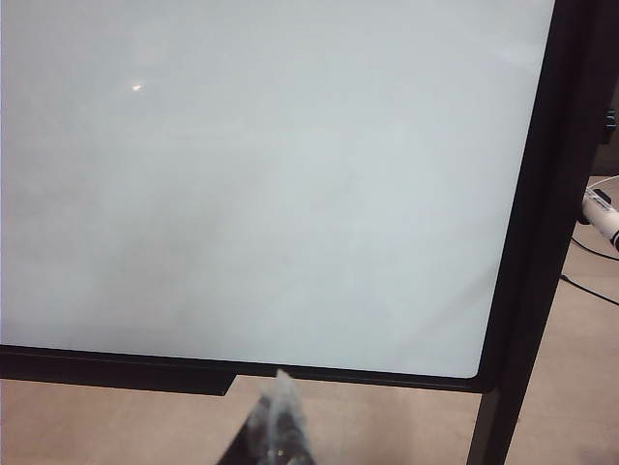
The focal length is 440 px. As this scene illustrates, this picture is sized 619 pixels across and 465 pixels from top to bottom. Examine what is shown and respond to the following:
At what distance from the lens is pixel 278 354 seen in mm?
389

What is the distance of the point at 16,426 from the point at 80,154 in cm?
119.6

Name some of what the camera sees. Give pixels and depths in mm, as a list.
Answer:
- pen (602,211): 259 mm

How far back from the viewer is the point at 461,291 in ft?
1.092

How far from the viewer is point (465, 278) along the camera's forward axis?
12.87 inches

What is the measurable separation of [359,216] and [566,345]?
49.45 inches

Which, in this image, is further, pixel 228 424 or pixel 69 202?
pixel 228 424

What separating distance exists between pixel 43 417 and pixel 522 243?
134.3 centimetres

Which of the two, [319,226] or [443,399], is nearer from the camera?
[319,226]

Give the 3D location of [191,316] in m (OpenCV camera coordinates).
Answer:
(-0.106, 0.073, 0.380)

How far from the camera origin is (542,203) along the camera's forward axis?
0.921ft

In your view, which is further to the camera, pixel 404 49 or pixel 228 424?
pixel 228 424

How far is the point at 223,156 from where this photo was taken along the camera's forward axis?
30.3 centimetres

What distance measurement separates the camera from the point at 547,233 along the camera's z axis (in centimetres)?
28.7

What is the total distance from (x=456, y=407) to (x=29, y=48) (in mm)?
1185

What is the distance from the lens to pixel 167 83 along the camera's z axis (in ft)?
0.930

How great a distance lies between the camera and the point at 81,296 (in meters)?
0.386

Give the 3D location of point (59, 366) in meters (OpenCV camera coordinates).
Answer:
(-0.243, 0.129, 0.420)
